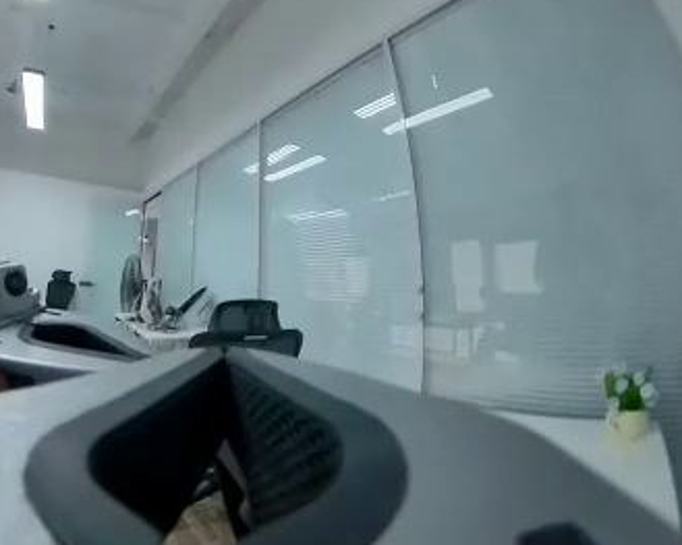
- Quick one: the point at 289,183 nearer the lens than the point at 463,56? Reply YES or NO.
- NO
- Quick one: the point at 276,183 nearer the lens than the point at 409,380? Reply YES or NO.
- NO
- Quick one: the point at 448,100 nearer the lens than the point at 247,71? Reply YES or NO.
- YES
- Compute the depth of the point at 282,61 in camera coordinates. (in cm)
- 179 cm
